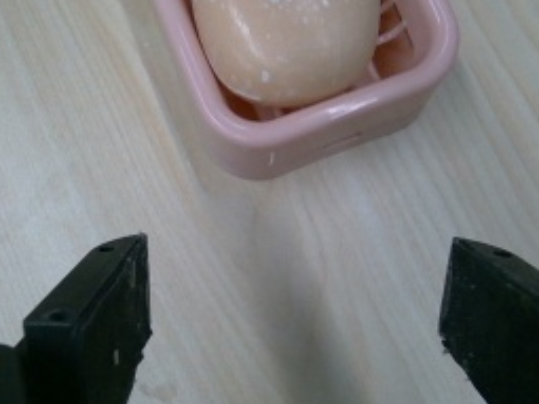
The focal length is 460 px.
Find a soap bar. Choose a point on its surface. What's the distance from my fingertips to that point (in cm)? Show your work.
Where the fingertips would meet: at (286, 265), depth ≈ 11.2 cm
Soap bar: at (286, 28), depth ≈ 12.6 cm
Ahead = object depth − fingertip depth = 12.6 − 11.2 = 1.4 cm
Right of the fingertips ≈ 0.1 cm
Down from the fingertips ≈ -6.4 cm
Total distance = √(ahead² + right² + down²) = √(1.4² + 0.1² + (-6.4)²) = 6.6 cm
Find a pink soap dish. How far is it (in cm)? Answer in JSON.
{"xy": [263, 140], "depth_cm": 13.1}
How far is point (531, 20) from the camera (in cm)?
17.2
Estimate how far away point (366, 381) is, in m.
0.16
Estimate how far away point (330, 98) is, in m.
0.14
